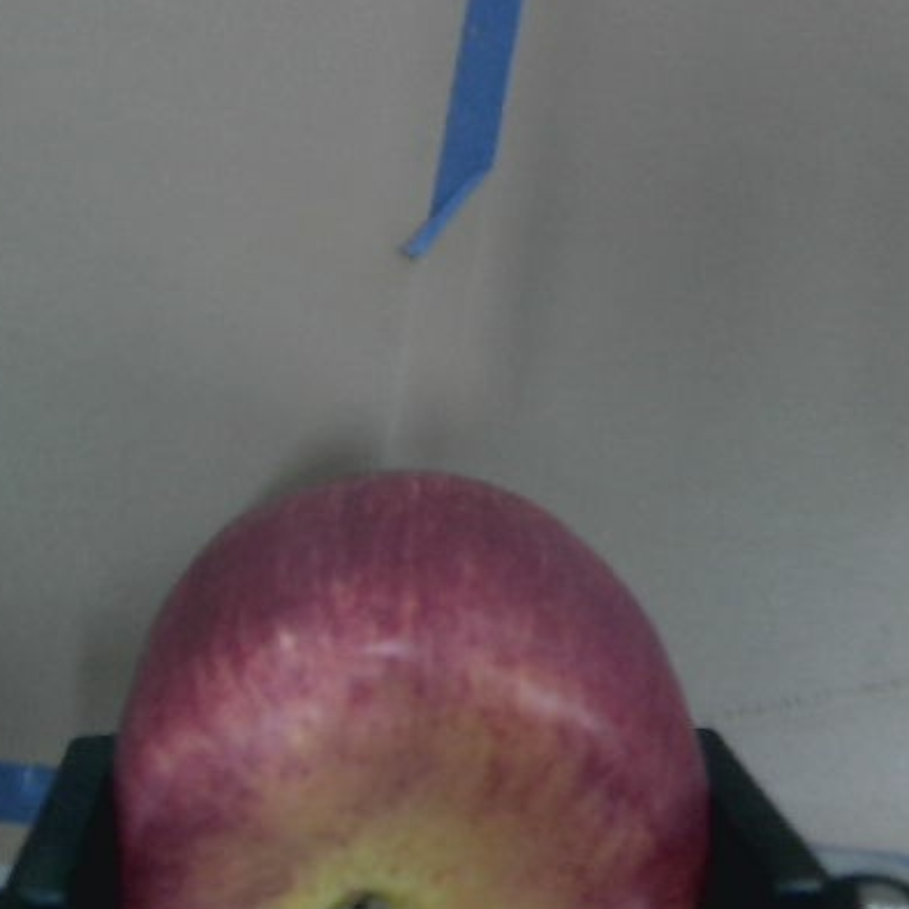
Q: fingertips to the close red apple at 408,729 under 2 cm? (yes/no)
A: No
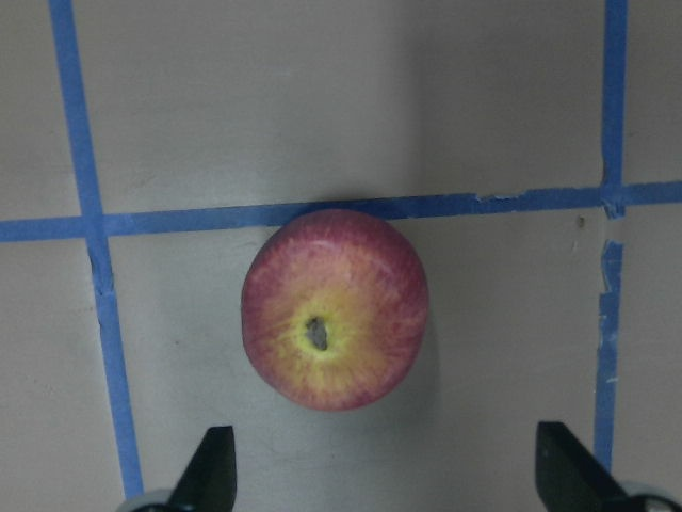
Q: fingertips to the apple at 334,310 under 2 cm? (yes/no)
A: No
